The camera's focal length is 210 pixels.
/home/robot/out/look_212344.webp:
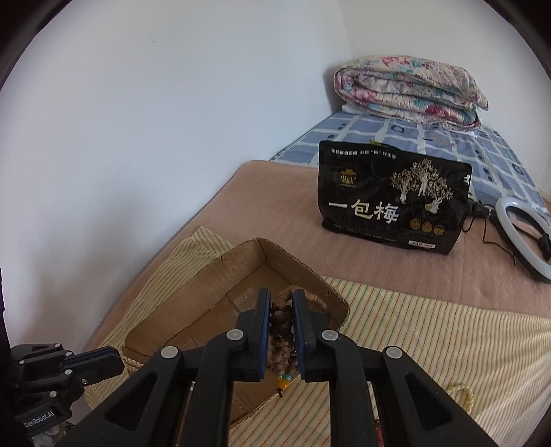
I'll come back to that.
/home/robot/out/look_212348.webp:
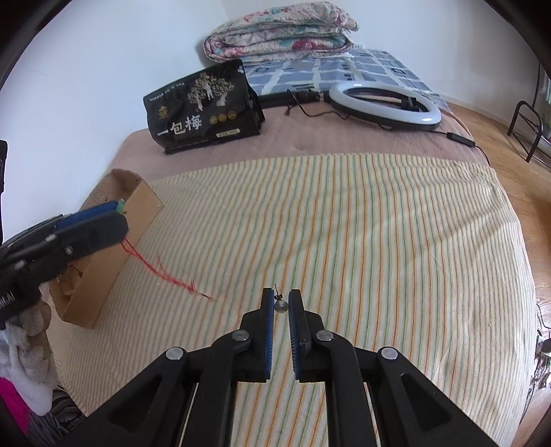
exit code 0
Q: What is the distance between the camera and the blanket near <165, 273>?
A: 0.240 metres.
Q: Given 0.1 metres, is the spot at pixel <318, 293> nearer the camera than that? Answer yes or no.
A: No.
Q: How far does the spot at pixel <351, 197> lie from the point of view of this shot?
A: 0.237 metres.
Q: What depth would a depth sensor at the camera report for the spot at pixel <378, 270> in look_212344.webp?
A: 0.286 metres.
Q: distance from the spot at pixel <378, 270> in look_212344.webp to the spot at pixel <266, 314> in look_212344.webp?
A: 0.247 metres.
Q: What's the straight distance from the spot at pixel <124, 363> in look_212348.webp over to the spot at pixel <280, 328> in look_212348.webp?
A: 0.214 metres.
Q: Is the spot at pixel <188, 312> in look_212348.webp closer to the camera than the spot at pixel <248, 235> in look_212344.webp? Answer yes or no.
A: Yes.
